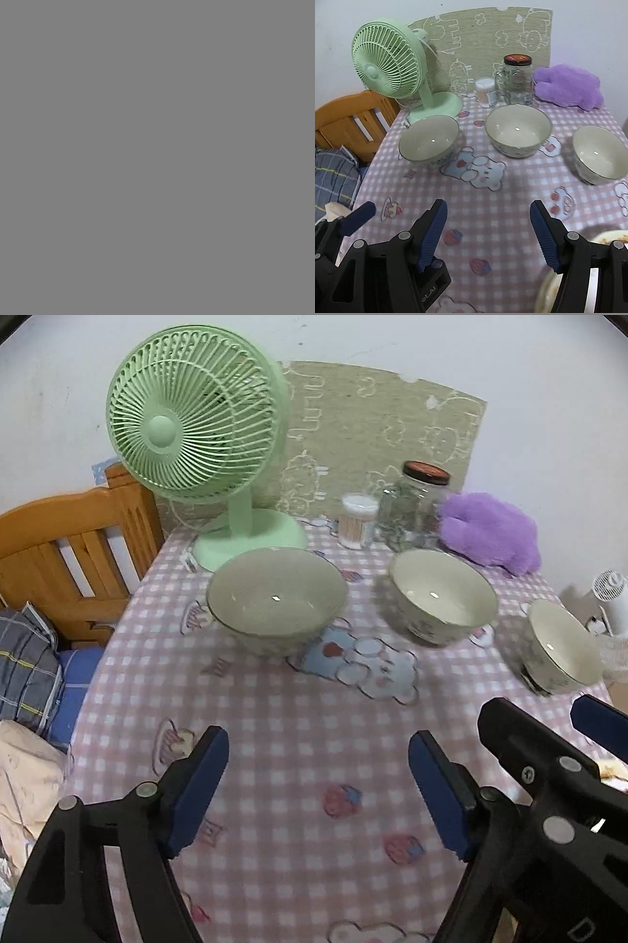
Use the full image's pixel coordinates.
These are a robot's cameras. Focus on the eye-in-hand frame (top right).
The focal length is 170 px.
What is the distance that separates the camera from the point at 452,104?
0.463 m

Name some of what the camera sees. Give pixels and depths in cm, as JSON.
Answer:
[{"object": "checked tablecloth", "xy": [503, 200], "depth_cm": 28.0}]

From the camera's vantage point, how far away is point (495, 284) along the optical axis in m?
0.191

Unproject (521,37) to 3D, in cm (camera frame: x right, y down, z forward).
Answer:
(13.3, -34.4, 36.9)

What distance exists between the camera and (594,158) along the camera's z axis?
264 mm

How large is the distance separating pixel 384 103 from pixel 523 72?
0.500 metres

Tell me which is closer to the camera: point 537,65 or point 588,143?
point 588,143

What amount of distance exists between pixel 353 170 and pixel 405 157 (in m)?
0.727

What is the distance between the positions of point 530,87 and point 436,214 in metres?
0.406

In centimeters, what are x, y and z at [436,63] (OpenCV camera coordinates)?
(-11.9, -29.9, 46.4)

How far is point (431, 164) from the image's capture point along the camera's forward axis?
29.8cm

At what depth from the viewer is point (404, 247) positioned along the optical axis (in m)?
0.067

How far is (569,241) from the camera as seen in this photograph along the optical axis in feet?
0.209

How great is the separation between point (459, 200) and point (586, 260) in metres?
0.258

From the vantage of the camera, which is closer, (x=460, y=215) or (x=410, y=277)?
(x=410, y=277)

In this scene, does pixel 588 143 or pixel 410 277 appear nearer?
pixel 410 277

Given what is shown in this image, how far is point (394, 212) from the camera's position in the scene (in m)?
0.298

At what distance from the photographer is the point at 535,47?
38.3 centimetres
